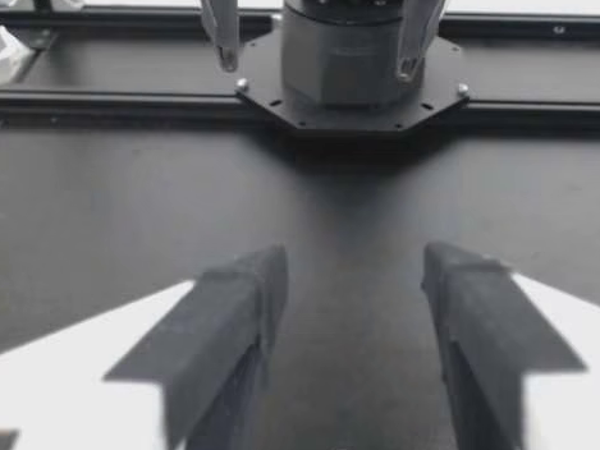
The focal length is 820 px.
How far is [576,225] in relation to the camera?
0.593 m

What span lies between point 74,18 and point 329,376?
0.540 m

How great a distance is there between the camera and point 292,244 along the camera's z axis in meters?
0.581

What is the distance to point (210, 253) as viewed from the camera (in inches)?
22.61

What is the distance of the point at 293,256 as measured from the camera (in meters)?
0.571

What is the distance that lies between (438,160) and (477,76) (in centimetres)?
14.7

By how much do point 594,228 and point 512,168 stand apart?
0.091 meters

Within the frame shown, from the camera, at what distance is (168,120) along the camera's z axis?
2.347ft

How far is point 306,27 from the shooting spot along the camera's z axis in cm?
64.6

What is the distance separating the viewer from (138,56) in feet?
2.651

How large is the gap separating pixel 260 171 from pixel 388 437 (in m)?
0.274

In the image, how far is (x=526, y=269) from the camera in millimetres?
557

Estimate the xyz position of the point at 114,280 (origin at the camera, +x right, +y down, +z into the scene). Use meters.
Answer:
(-0.125, 0.038, 0.553)

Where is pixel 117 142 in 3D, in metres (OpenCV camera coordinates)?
(-0.152, -0.069, 0.691)

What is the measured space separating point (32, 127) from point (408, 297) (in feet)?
1.218

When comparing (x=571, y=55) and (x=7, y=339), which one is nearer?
(x=7, y=339)

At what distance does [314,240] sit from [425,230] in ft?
0.268

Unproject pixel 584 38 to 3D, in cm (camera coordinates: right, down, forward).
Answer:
(28.8, -18.9, 82.6)

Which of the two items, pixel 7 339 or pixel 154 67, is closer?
pixel 7 339

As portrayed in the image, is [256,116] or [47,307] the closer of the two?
[47,307]

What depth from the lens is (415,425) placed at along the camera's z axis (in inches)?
17.87
